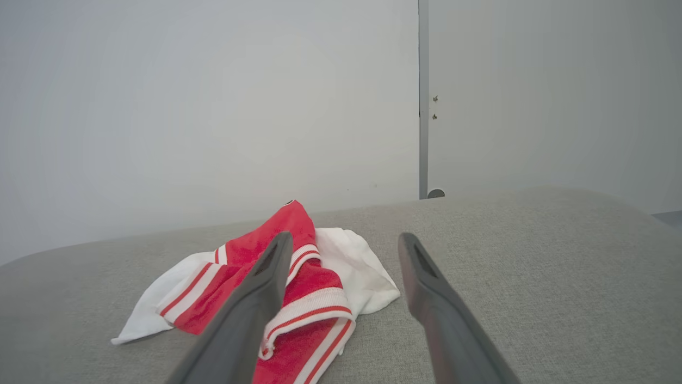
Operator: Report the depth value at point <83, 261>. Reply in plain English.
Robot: From the lens, point <83, 261> is about 15.8in away.
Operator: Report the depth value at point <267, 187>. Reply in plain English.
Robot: From the lens, point <267, 187> is about 23.7in away.
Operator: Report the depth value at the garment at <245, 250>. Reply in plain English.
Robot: From the lens, the garment at <245, 250> is about 10.8in away.
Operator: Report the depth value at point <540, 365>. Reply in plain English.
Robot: From the lens, point <540, 365> is about 7.0in away.
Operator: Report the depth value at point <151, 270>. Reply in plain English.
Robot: From the lens, point <151, 270> is about 13.5in away.
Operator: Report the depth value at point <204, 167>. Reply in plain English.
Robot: From the lens, point <204, 167> is about 22.9in away.
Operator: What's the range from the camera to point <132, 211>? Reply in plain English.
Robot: Point <132, 211> is at a depth of 24.4in.
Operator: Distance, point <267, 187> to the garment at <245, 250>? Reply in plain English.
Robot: Straight-line distance, point <267, 187> to the garment at <245, 250>: 13.4in.
